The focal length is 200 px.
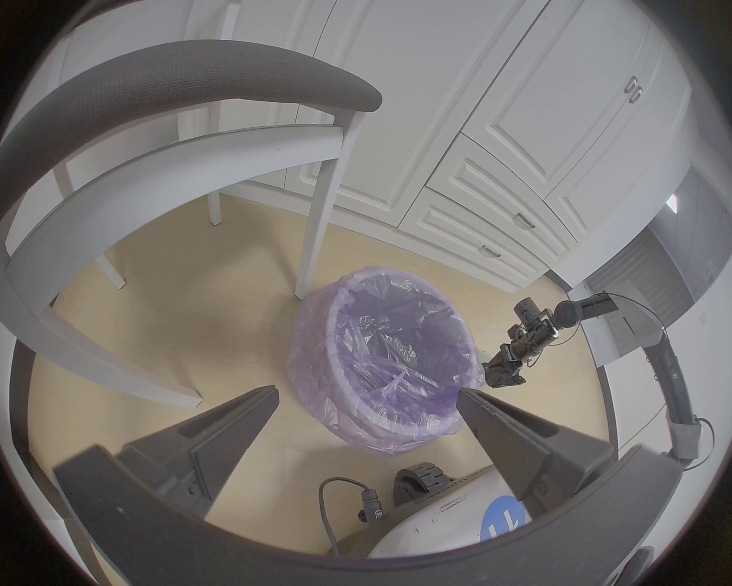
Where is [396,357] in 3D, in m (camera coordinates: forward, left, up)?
(0.326, -0.052, -0.109)

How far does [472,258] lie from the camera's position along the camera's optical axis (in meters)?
0.755

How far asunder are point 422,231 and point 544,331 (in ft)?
1.618

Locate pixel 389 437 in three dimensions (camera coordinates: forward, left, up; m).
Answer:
(0.176, -0.025, -0.149)

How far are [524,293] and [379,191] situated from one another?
112.8cm

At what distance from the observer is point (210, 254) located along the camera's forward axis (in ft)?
1.441

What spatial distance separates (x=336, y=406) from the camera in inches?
7.18

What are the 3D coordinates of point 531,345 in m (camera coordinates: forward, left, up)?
(0.379, -0.398, -0.124)

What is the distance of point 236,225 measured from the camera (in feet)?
1.705

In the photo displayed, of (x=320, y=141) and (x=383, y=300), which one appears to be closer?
(x=320, y=141)

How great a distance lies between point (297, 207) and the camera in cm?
62.5

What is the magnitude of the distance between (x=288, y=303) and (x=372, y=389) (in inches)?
12.40

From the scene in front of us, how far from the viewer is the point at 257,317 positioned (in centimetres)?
41.3

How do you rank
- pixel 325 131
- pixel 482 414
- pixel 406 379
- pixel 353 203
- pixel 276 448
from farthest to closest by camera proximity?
pixel 353 203 → pixel 276 448 → pixel 406 379 → pixel 325 131 → pixel 482 414

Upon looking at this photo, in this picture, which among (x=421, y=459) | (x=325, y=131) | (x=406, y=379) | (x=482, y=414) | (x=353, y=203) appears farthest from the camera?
(x=353, y=203)

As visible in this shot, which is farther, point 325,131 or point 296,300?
point 296,300

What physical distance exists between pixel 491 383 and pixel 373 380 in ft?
1.437

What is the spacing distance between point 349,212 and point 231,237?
38.0 cm

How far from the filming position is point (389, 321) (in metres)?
0.325

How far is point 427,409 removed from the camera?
208mm

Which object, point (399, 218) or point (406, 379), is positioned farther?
point (399, 218)

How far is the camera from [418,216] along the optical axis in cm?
62.5

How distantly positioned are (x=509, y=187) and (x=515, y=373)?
0.549 metres
